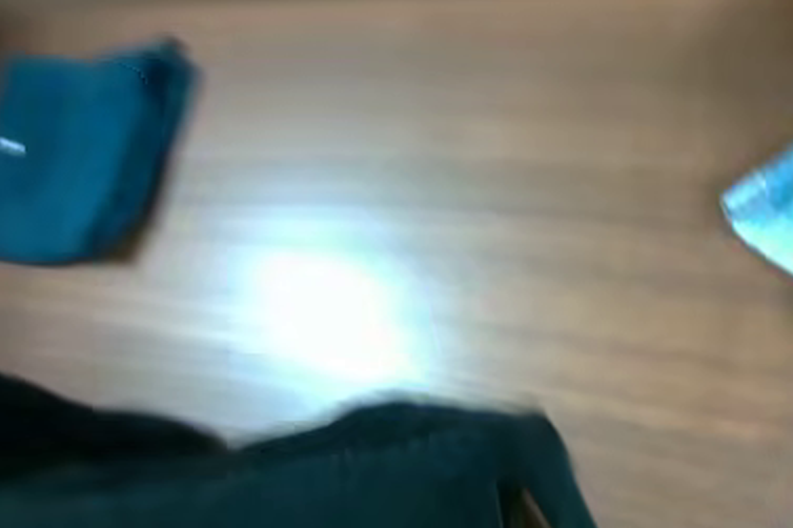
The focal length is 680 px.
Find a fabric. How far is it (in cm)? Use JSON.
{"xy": [87, 114], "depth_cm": 73.5}
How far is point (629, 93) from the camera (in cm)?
59.1
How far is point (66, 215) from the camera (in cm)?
69.1
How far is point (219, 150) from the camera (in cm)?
71.3
